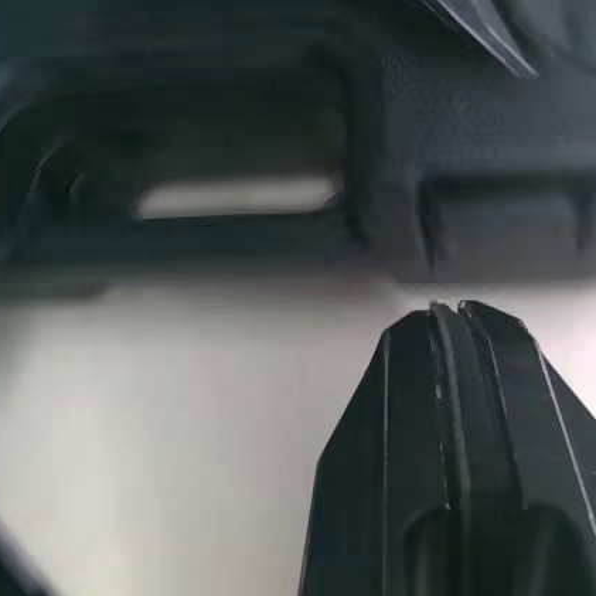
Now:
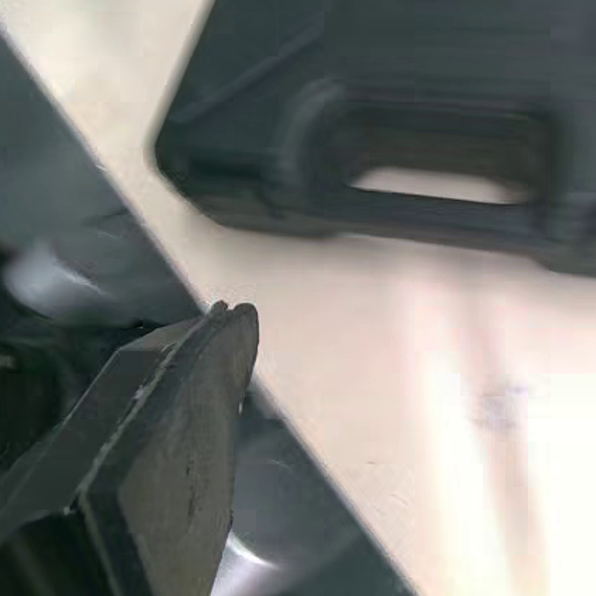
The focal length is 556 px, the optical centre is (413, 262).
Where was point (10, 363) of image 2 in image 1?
out of view
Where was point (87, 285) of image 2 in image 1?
out of view
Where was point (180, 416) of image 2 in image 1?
on the gripper
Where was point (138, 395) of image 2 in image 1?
on the gripper
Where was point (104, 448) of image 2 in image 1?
on the gripper
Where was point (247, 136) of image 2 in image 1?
out of view
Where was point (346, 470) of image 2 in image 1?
out of view
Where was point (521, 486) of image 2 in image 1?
out of view
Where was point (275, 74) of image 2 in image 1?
out of view
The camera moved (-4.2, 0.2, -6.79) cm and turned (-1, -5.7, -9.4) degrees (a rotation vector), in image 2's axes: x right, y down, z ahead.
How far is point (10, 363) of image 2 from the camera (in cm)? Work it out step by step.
In image 1: out of view, so can't triangulate
Depth by eye ≈ 29.6 cm
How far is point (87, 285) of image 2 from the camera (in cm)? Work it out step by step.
In image 1: out of view, so can't triangulate
Depth by eye ≈ 41.5 cm
